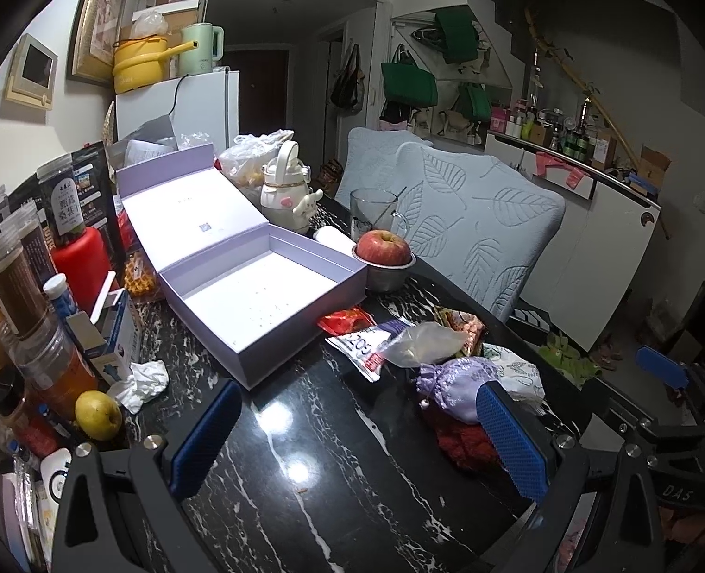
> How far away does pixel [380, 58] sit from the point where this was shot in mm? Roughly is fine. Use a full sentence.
The distance between the lens and pixel [380, 58] is 1573 millimeters.
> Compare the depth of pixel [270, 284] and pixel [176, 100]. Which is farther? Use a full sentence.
When pixel [270, 284] and pixel [176, 100] are compared by camera distance, the farther is pixel [176, 100].
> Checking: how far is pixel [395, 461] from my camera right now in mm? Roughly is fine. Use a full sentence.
Along the camera's viewing axis, pixel [395, 461] is 224 millimeters out.
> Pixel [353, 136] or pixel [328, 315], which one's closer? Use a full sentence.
Pixel [328, 315] and pixel [353, 136] differ in depth, and the closer of them is pixel [328, 315].
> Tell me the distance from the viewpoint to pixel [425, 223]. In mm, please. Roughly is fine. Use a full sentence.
Relative to the camera, pixel [425, 223] sits at a depth of 648 millimeters.
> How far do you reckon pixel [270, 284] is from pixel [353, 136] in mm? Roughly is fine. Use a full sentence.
Pixel [270, 284] and pixel [353, 136] sit about 884 millimeters from each other.
